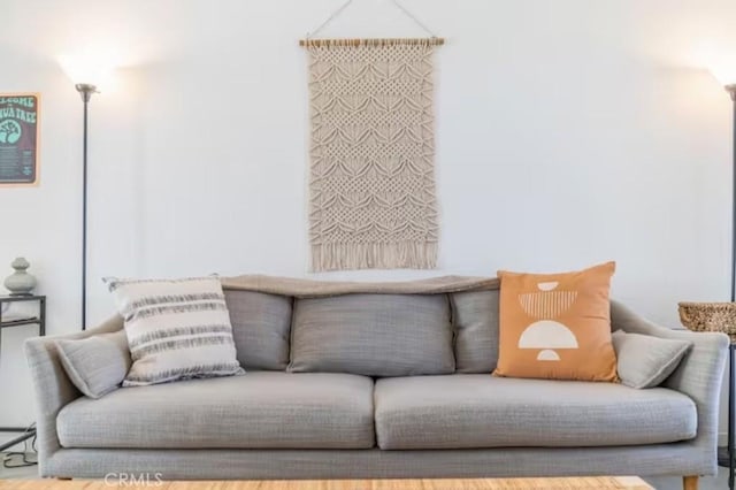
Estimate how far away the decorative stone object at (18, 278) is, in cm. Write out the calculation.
Edges: (20, 256), (20, 295)
Real span ≈ 18.1 cm
Span in pixels = 295 − 256 = 39 px
Focal length ≈ 550 px
Distance from the camera = focal length × real span / span in pixels = 550 × 18.1 / 39 = 255.3 cm
